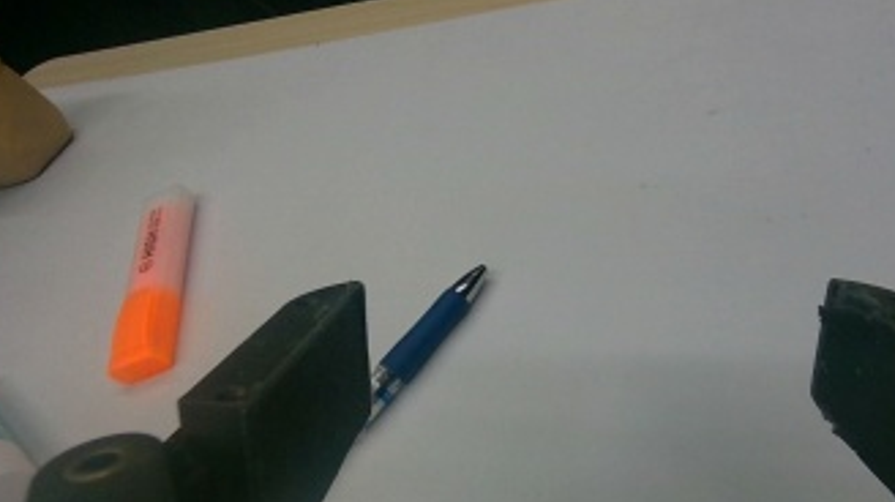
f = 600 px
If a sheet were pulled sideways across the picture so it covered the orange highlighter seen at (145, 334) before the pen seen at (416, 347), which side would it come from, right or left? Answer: left
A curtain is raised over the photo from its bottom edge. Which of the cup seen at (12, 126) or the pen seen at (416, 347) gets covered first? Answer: the pen
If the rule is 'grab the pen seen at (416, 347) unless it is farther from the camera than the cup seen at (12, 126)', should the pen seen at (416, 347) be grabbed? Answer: yes
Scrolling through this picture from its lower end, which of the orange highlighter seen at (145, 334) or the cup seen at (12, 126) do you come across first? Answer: the orange highlighter
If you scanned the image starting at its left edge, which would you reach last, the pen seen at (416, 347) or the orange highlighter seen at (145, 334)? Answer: the pen
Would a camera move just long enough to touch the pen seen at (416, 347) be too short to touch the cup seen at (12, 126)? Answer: yes
